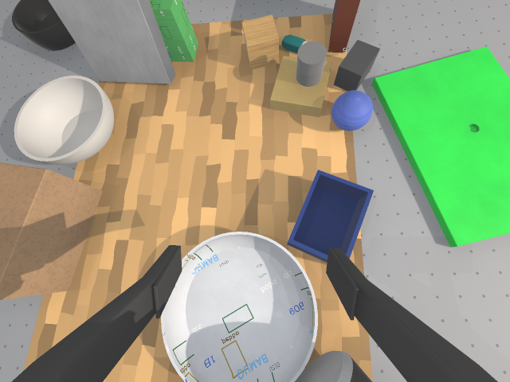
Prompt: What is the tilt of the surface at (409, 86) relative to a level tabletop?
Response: 0°

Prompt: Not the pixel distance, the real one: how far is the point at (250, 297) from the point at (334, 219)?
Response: 0.11 meters

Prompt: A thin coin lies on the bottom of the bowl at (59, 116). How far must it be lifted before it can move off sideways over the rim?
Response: 0.04 meters

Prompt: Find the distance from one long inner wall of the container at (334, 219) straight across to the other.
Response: 0.04 meters

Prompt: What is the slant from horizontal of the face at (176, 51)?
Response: 90°

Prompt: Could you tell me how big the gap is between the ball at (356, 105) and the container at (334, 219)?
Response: 0.06 meters

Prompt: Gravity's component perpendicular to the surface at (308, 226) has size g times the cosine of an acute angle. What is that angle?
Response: 0°

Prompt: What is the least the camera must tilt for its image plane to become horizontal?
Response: 17°

